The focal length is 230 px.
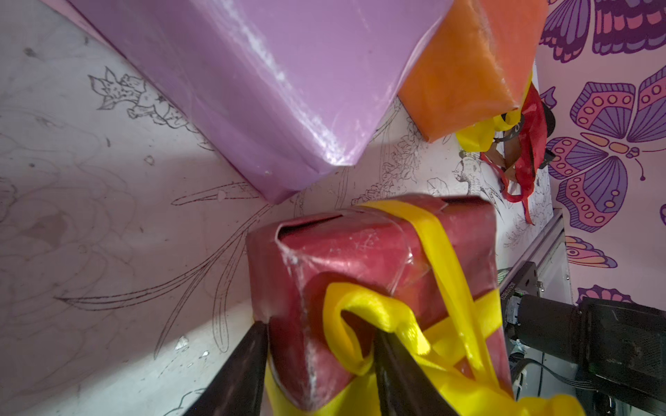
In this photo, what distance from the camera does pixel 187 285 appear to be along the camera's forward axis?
12.4 cm

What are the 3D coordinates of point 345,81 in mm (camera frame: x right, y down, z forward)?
(8, -41, 83)

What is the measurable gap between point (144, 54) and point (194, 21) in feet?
0.17

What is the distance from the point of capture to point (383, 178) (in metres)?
0.21

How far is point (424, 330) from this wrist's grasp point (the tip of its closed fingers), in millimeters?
45

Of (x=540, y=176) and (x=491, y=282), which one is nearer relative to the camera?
(x=491, y=282)

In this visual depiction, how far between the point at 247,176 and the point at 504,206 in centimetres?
37.8

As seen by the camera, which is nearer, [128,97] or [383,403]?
[383,403]

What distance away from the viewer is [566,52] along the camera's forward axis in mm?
427

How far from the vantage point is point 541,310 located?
0.30 meters

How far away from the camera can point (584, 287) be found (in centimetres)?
50.9

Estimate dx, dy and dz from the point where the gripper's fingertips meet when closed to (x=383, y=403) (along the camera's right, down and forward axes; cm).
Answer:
(2.2, 1.7, -1.1)

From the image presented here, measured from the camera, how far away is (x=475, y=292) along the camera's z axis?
0.13 m

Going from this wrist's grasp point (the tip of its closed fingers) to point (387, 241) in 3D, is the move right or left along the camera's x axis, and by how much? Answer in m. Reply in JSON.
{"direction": "right", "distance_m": 0.026}

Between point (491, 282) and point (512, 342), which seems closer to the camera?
point (491, 282)

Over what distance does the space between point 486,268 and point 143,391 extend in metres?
0.19

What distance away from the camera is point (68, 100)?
0.10m

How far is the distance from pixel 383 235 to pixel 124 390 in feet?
0.45

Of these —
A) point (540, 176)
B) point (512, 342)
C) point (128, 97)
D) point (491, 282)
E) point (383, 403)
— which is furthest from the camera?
point (540, 176)

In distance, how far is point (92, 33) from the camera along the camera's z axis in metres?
0.11

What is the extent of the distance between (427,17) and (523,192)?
13.96 inches

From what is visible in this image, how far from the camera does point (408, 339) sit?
8.9 centimetres

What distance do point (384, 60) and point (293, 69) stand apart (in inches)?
1.75

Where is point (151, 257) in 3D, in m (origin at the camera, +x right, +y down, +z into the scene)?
(-0.084, 0.025, 0.116)

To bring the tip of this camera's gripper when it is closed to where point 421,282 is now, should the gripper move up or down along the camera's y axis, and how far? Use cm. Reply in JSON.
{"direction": "up", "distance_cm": 1.9}

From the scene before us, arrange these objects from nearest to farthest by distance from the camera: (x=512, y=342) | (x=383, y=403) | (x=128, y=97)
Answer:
(x=383, y=403)
(x=128, y=97)
(x=512, y=342)

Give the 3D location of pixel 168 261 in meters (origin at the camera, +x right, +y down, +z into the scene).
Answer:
(-0.078, 0.028, 0.120)
